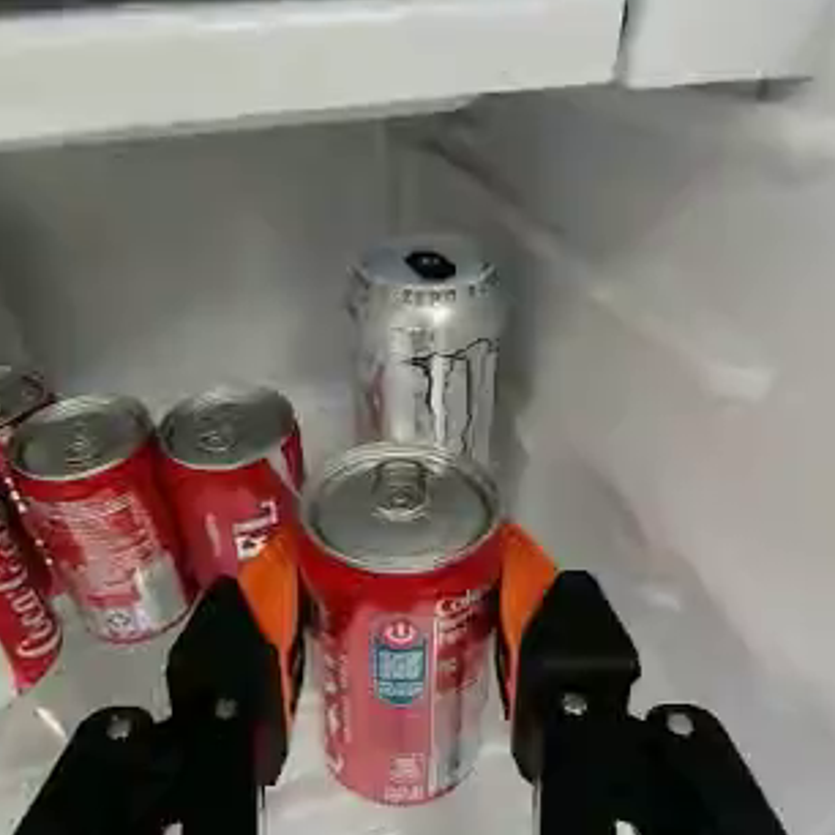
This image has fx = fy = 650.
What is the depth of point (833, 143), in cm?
13.0
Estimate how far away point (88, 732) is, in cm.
12.0
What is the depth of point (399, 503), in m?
0.179
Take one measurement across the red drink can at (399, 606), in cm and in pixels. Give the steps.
Real size ≈ 11.1 cm
Edges: (399, 446), (399, 803)
Size in pixels = 803 − 446 = 357 px
